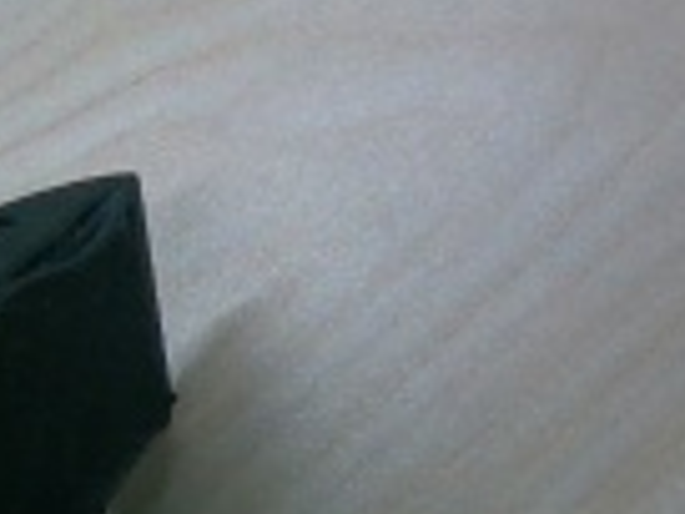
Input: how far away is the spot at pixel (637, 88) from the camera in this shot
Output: The spot at pixel (637, 88) sits about 105 mm away.
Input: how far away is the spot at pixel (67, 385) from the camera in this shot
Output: The spot at pixel (67, 385) sits about 80 mm away.
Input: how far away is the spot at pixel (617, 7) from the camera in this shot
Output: The spot at pixel (617, 7) sits about 109 mm away.
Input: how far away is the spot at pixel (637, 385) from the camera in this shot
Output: The spot at pixel (637, 385) sits about 95 mm away.
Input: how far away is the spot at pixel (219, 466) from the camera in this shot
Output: The spot at pixel (219, 466) sits about 101 mm away.
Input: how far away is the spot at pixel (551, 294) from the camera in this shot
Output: The spot at pixel (551, 294) sits about 100 mm away.
